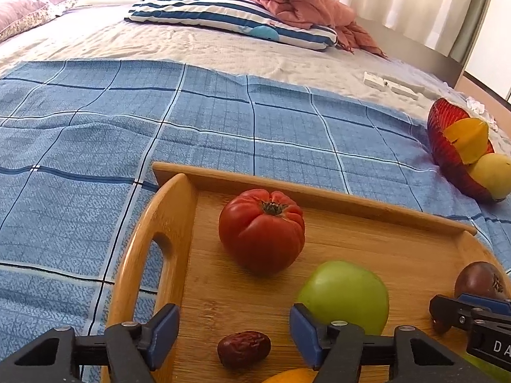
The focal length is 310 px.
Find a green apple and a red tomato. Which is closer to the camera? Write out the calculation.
Green apple: pixel (341, 290), depth ≈ 15.6 cm
Red tomato: pixel (261, 226), depth ≈ 19.4 cm
Compare the depths: 15.6 < 19.4
Closer: green apple
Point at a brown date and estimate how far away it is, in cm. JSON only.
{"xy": [241, 349], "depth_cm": 15.9}
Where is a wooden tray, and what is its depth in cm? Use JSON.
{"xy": [417, 252], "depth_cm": 26.8}
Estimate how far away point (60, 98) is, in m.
0.337
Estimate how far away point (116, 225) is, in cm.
22.6
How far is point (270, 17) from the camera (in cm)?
79.3
